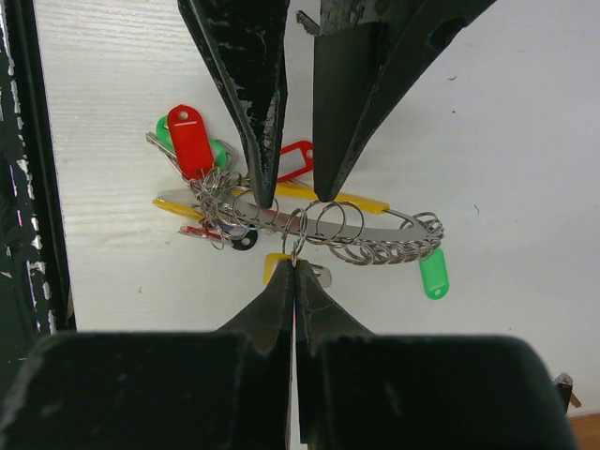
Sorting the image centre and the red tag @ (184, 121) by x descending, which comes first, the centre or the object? the centre
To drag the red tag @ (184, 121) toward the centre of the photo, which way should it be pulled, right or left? right
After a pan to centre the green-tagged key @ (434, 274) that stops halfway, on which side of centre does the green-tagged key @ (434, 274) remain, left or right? right
